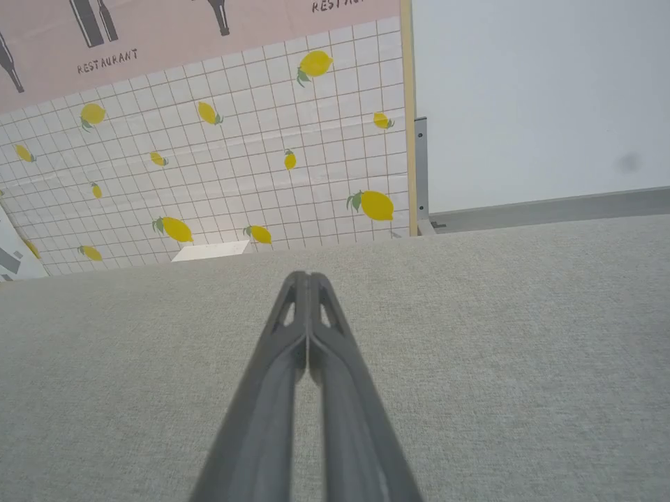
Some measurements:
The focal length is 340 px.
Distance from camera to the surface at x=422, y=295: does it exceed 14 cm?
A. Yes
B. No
A
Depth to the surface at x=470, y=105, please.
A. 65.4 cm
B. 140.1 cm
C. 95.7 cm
C
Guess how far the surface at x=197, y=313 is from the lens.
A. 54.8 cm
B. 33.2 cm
B
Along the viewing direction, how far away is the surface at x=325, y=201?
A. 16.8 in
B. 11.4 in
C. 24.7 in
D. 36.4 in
D
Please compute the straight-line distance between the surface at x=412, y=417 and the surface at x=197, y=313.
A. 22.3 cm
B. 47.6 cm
A
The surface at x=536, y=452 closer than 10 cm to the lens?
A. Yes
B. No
B
